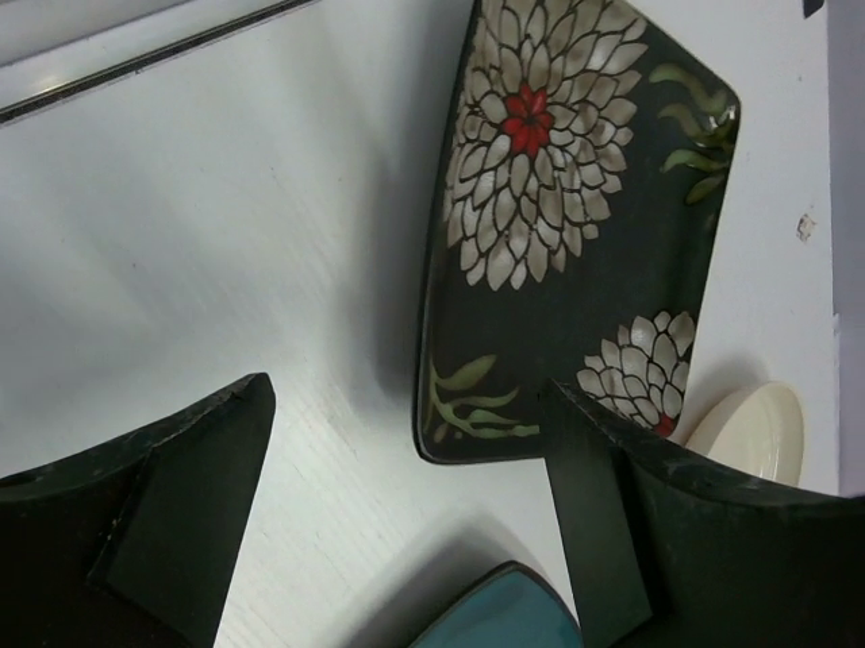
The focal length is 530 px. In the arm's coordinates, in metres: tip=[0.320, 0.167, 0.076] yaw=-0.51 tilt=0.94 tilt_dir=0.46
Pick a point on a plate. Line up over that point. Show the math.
Plate: pixel (587, 158)
Going straight down, the gripper lands at: (314, 356)
Offset right in the picture ≈ 0.133 m
Offset up in the picture ≈ 0.079 m
Picture right, in the arm's axes = (cos(yaw), sin(yaw)) = (cos(-0.51), sin(-0.51)) = (0.873, -0.488)
Picture up, in the arm's axes = (-sin(yaw), cos(yaw)) = (0.488, 0.873)
Move = offset right × picture right + offset up × picture up = 0.133 × (0.873, -0.488) + 0.079 × (0.488, 0.873) = (0.155, 0.004) m
Goal = tip + move = (0.320, 0.167) + (0.155, 0.004) = (0.475, 0.171) m
Length of the move = √(0.155² + 0.004²) = 0.155 m
Lined up before moving (within 0.02 m)? 0.155 ≥ 0.02, so no
